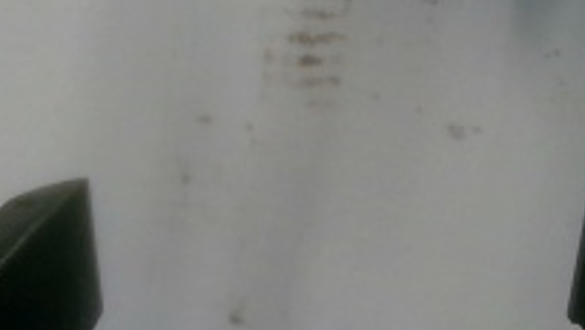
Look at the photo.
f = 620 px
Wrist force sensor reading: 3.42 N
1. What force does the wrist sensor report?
The wrist sensor reports a force of 3.42 N.
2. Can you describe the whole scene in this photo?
The photo shows a pale, whitish-grey surface up close, with brown and grey marks scattered over it. Dark shapes, likely the gripper's fingers, come in at the left and right edges. The image is dim and a bit blurry.
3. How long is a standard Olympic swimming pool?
A standard Olympic swimming pool is 50 metres long.
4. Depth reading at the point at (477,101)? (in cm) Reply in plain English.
The depth is 30.9 cm.
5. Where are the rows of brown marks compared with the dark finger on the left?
The rows of brown marks are above and to the right of the dark finger on the left.
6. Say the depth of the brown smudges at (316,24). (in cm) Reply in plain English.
The brown smudges at (316,24) sits about 31.6 cm away.
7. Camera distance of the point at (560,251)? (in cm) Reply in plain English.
The depth is 30.4 cm.
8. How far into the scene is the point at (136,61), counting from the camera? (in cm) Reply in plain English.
About 32.3 cm.
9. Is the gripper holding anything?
No, nothing can be seen held between the gripper's fingers.
